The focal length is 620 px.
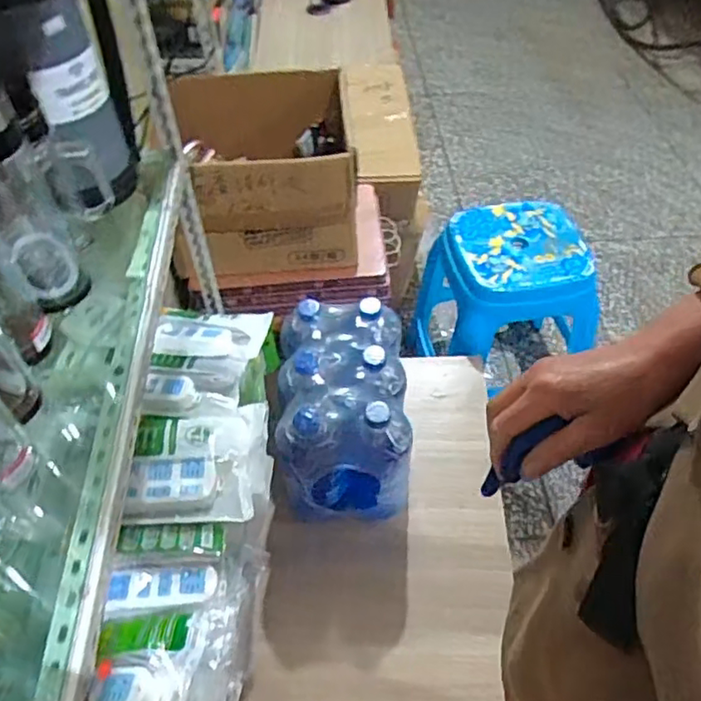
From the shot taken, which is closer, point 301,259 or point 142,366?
point 142,366

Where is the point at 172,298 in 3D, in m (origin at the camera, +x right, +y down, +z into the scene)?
(-0.348, -0.102, 1.214)

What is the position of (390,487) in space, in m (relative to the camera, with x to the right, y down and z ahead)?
(0.063, 0.215, 0.970)

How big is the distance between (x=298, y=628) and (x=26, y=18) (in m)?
0.85

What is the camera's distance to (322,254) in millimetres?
1204

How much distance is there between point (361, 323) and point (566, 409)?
615 mm

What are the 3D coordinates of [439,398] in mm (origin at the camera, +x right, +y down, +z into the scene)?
(177, 95, 1229)

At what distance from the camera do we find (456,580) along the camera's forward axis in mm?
1011

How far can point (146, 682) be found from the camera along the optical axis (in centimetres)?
65.4

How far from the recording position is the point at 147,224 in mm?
747

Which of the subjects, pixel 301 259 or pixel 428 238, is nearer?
pixel 301 259

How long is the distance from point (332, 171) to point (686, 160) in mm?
2025

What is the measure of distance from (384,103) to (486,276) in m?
0.62

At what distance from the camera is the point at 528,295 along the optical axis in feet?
4.07

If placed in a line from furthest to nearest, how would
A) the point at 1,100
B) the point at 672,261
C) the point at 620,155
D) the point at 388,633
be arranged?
the point at 620,155
the point at 672,261
the point at 388,633
the point at 1,100

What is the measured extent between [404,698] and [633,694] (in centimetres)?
63.9

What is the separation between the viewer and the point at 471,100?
252.7 centimetres

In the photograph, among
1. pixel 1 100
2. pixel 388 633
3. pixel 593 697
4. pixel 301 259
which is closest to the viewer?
pixel 593 697

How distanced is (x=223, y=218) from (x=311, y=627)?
0.70m

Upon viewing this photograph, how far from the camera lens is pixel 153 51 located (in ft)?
2.44

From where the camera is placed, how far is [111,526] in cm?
53.1

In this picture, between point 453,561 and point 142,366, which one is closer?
point 142,366

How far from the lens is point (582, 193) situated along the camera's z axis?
220.5 centimetres
